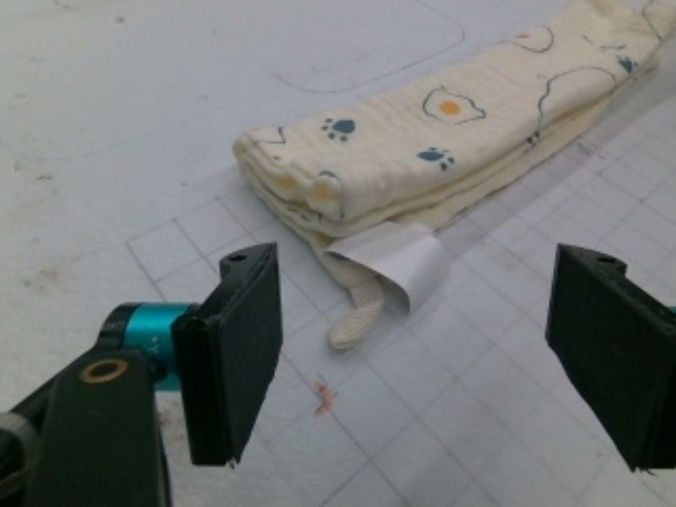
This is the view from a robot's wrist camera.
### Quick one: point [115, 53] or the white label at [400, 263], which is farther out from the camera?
point [115, 53]

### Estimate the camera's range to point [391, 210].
17.5 cm

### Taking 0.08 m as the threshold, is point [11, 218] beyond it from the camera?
yes

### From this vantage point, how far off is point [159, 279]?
17.1 cm

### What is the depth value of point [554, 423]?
14.2 cm

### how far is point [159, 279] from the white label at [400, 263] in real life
8.7 cm

